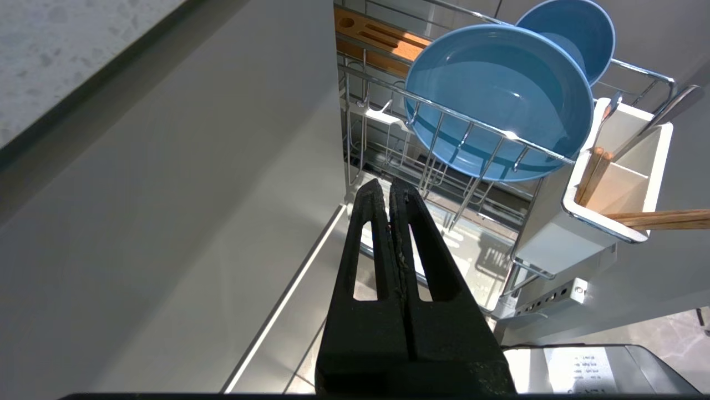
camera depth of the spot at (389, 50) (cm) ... 47.3
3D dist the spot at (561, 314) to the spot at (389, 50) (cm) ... 42.6
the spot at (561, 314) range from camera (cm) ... 49.2
